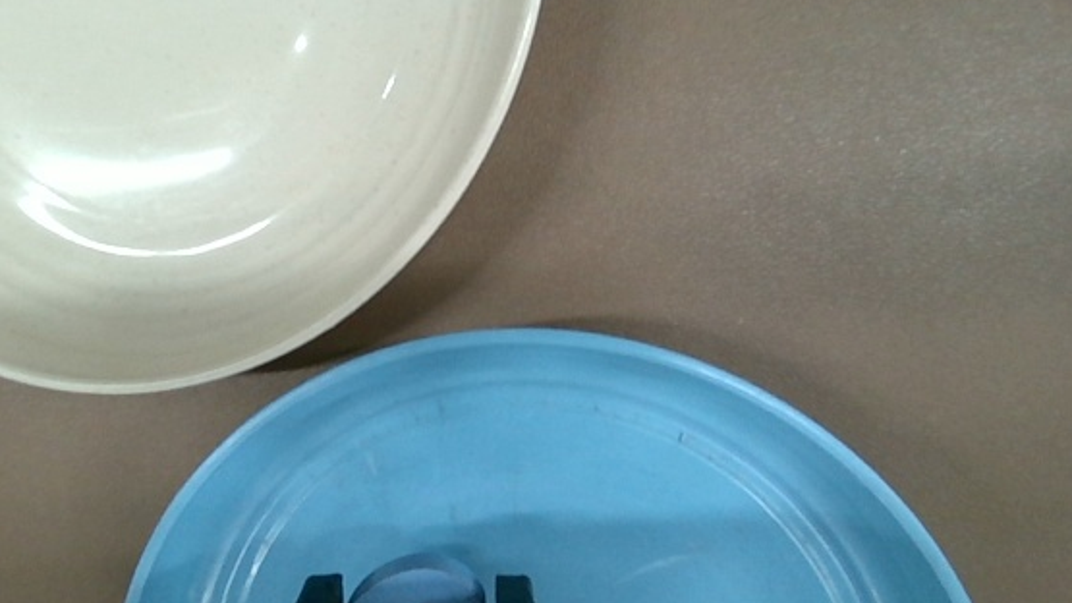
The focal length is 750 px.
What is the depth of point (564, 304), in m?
0.181
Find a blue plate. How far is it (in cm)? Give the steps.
Pixel: (696, 532)
Edges: (182, 491), (969, 599)
Size in pixels = sqrt((969 - 182)^2 + (599 - 491)^2) = 794 px
Real size ≈ 16.8 cm
Depth = focal length * real size / size in pixels = 750 * 16.8 / 794 = 15.9 cm
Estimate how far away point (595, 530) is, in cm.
18.0
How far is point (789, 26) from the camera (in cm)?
16.6
